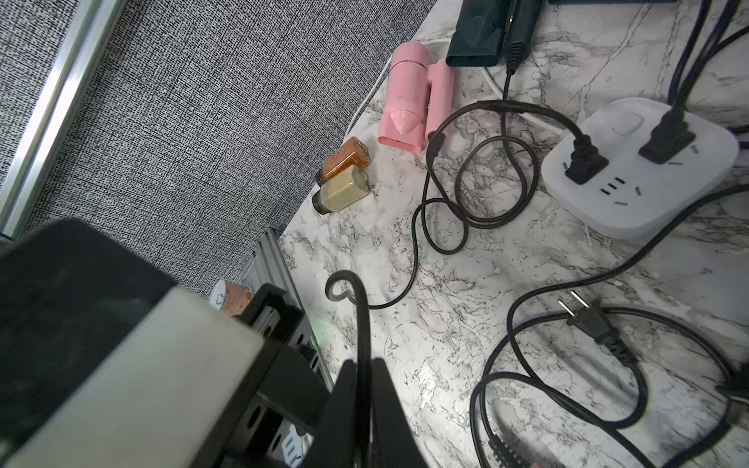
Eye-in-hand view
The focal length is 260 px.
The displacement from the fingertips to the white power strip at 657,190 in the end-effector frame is 23 cm right, 2 cm up and 13 cm forward.
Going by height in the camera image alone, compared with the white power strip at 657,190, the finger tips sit lower.
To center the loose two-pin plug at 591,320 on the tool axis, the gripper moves 18 cm right and 7 cm down.
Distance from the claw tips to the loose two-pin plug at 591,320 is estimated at 22 cm.
